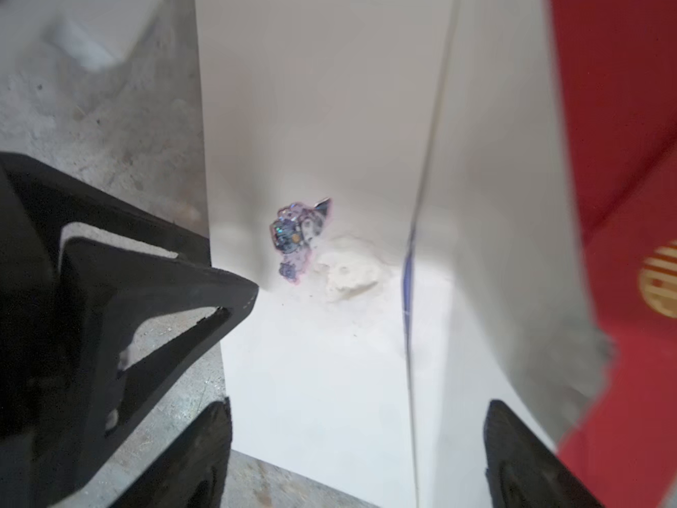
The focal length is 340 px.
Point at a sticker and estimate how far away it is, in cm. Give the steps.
Location: (300, 223)
Edges: (271, 224), (312, 241)
Size in pixels = √((312 − 271)² + (241 − 224)²) = 44 px
Real size ≈ 2.1 cm
Distance from the camera = focal length × real size / size in pixels = 340 × 2.1 / 44 = 16.2 cm
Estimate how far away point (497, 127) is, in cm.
12.0
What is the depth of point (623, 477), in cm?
13.2
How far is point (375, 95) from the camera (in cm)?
13.1
